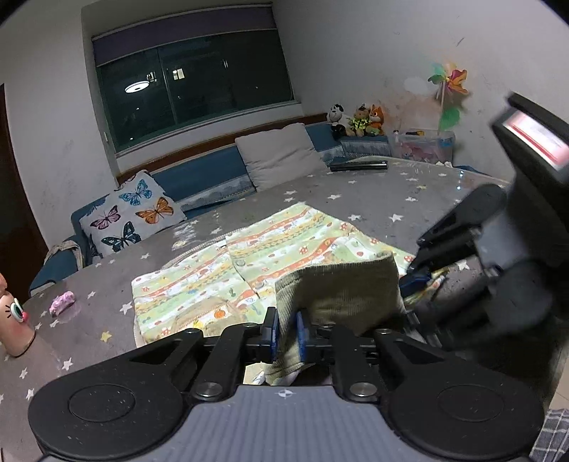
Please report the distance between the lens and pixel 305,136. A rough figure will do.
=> 2.0 m
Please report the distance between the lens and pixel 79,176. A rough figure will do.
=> 1.5 m
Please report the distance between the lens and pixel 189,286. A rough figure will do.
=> 0.4 m
